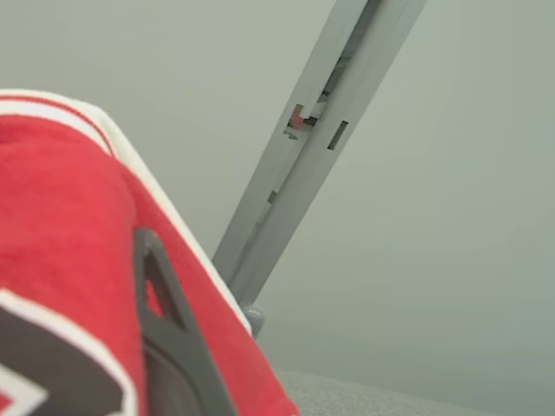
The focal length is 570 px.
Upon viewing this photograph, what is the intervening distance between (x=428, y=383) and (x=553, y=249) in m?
0.245

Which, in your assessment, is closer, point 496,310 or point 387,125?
point 387,125

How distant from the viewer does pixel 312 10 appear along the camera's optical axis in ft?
1.994

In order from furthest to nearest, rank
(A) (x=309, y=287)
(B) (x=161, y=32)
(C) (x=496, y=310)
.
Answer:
1. (C) (x=496, y=310)
2. (A) (x=309, y=287)
3. (B) (x=161, y=32)

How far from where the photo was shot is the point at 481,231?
0.797m

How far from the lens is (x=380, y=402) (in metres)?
0.499

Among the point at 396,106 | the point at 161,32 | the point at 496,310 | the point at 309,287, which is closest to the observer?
the point at 161,32

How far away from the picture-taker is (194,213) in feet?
2.215

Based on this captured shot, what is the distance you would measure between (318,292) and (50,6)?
486 mm

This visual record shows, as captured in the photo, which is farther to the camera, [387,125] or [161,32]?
[387,125]

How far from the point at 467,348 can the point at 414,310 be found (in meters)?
0.112

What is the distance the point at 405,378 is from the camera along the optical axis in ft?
2.924

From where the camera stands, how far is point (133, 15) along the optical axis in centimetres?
55.0

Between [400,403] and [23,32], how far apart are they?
482 mm

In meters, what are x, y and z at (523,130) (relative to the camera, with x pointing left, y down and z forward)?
(-0.266, -0.089, 0.742)

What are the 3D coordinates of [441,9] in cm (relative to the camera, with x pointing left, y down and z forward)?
(-16.1, -20.3, 64.7)

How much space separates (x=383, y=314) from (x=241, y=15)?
446 millimetres

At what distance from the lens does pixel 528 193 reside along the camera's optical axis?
787 mm

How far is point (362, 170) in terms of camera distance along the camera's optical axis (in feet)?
2.338

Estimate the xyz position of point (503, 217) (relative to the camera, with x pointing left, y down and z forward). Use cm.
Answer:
(-26.2, 1.1, 79.5)

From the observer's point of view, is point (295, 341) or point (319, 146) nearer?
point (319, 146)

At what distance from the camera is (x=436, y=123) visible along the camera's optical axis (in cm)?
70.8
